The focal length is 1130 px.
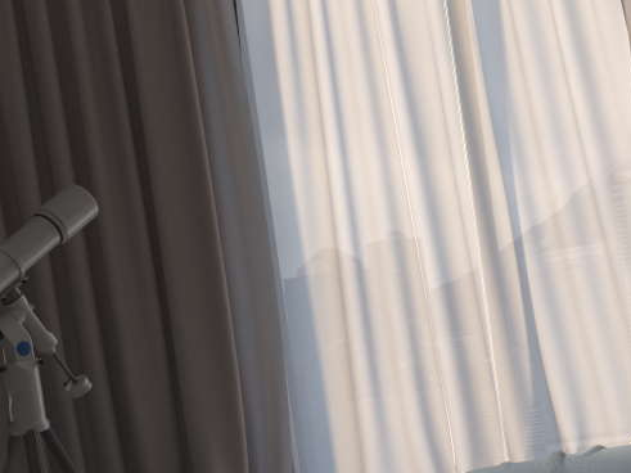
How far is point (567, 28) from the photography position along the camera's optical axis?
4190mm

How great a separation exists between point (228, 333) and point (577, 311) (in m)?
1.29

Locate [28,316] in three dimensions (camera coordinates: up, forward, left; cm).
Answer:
(-22, 330, 77)

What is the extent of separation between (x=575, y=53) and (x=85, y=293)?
1949 mm

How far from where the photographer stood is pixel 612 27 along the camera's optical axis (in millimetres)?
4190

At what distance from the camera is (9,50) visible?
12.6 ft

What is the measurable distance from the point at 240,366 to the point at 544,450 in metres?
1.15

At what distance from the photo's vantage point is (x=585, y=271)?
4.17 metres

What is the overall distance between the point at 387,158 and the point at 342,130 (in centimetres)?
19

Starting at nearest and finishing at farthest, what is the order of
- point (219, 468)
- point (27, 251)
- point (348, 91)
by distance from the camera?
1. point (27, 251)
2. point (219, 468)
3. point (348, 91)

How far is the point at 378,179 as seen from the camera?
407 centimetres

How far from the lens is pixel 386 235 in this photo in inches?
160

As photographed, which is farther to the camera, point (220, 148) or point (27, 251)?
point (220, 148)

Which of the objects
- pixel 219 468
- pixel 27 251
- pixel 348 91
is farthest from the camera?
pixel 348 91

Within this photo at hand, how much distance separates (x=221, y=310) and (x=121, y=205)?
1.58ft

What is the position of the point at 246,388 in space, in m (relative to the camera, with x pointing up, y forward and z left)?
(-0.52, 3.97, 0.23)

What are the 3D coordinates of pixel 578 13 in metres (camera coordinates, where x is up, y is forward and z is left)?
(0.84, 4.14, -0.98)

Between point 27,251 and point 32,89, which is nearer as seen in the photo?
point 27,251

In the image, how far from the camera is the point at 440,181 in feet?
13.3

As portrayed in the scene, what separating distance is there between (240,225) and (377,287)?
1.73 feet

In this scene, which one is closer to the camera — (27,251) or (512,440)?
(27,251)

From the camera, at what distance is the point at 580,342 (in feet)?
13.6

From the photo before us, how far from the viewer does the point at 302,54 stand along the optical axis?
400 cm
